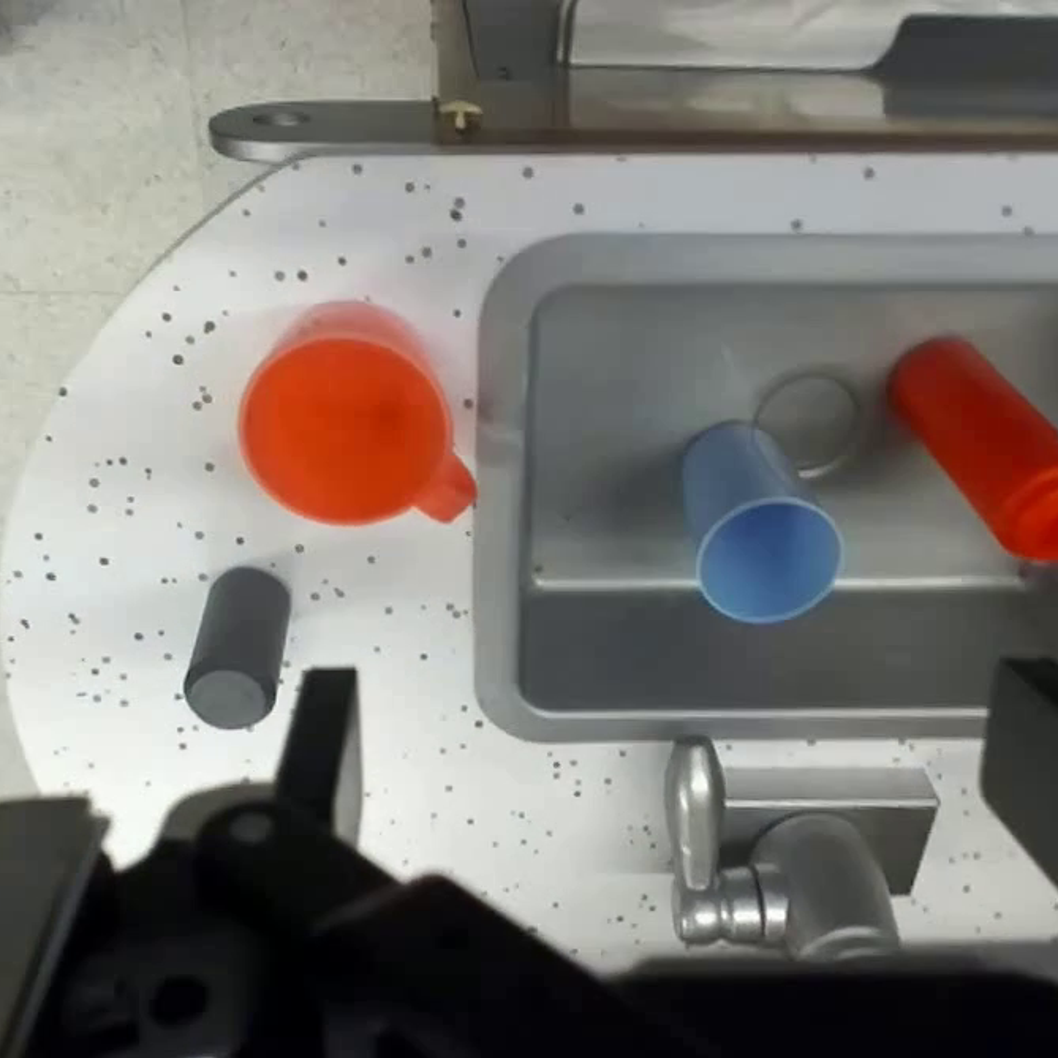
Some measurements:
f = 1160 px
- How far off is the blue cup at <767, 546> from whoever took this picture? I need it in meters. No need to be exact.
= 0.39
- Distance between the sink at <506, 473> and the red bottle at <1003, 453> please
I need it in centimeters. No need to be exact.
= 16
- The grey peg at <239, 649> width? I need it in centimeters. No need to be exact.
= 3
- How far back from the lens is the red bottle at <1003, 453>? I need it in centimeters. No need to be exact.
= 37
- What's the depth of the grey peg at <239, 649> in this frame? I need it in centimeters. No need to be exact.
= 35
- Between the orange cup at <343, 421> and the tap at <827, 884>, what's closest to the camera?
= orange cup
